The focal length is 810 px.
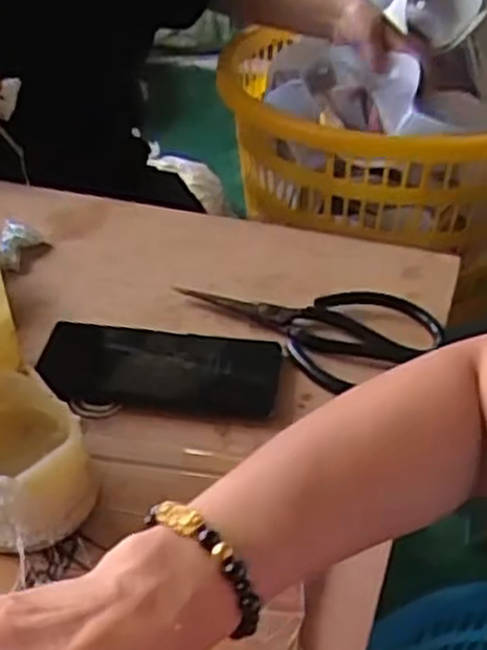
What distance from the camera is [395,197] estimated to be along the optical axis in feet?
3.187

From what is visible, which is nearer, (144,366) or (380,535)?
(380,535)

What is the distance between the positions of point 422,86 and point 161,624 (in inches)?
32.14

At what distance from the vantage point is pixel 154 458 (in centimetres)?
46.3

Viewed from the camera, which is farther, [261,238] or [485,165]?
[485,165]

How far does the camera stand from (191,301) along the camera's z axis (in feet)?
1.966

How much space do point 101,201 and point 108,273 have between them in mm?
108

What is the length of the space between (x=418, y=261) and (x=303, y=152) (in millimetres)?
349

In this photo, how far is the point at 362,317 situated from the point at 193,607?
1.102 feet

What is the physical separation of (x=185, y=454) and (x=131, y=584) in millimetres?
188

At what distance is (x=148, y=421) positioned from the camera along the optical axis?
0.492 metres

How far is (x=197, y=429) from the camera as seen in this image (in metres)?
0.491

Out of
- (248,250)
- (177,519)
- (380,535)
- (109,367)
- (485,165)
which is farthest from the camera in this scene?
(485,165)

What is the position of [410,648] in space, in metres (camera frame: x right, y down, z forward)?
(0.209, 0.403, 0.994)

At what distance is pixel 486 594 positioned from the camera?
3.279 feet

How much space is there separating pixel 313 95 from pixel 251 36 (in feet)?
0.553

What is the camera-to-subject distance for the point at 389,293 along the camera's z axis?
0.625m

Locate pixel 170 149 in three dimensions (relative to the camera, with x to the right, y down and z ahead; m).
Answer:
(-0.205, -0.464, 2.291)

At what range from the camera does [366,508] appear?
1.146ft

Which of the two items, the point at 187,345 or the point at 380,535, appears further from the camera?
the point at 187,345

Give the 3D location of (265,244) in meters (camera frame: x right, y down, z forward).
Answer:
(0.015, -0.060, 0.657)

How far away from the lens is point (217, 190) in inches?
93.62

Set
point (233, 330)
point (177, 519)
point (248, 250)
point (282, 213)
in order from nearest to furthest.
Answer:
point (177, 519) → point (233, 330) → point (248, 250) → point (282, 213)
